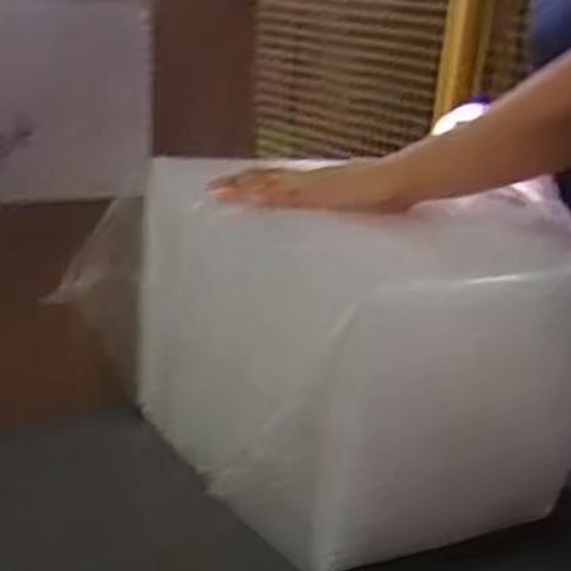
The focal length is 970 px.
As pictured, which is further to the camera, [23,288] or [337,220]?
[23,288]

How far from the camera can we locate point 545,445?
76.9cm

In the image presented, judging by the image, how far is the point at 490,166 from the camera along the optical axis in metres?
0.733

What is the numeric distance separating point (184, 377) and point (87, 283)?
0.494 feet

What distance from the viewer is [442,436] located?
0.765 meters

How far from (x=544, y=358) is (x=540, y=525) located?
28.0 centimetres

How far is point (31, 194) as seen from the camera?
87.5 centimetres

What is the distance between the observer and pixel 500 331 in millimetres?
739

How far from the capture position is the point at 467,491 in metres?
0.778

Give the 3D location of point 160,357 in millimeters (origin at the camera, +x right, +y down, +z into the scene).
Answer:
(-114, 66, 886)

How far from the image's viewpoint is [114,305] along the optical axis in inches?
36.82

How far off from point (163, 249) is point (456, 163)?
273mm

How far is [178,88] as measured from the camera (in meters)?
1.591

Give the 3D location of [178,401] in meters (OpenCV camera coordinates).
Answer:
(-0.096, 0.104, 0.860)

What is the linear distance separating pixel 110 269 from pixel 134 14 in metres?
0.225

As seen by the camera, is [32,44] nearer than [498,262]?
No

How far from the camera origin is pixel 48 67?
2.794 feet

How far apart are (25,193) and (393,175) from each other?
333 millimetres

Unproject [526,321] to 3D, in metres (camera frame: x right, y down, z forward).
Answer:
(0.187, 0.028, 0.754)

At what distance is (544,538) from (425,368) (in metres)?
0.319
